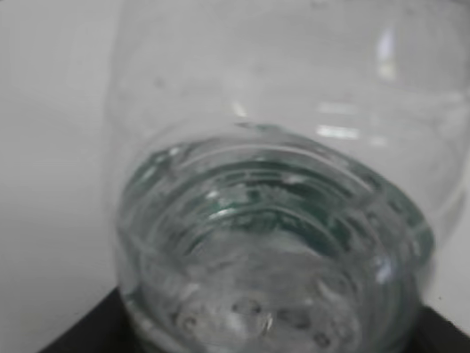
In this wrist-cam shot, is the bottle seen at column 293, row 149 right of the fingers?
Yep
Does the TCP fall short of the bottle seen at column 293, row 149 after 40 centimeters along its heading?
Nope
